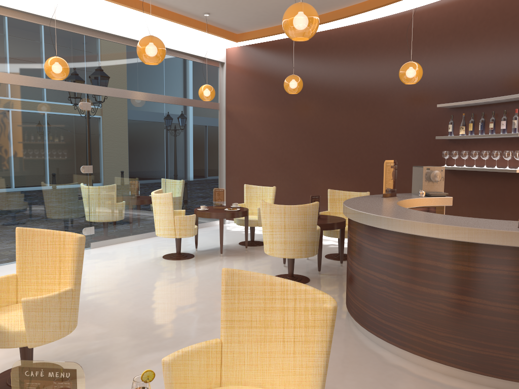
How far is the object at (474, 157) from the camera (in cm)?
594.5
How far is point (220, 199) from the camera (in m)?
7.218
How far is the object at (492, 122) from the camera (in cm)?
567.6
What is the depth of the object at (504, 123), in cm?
551.2
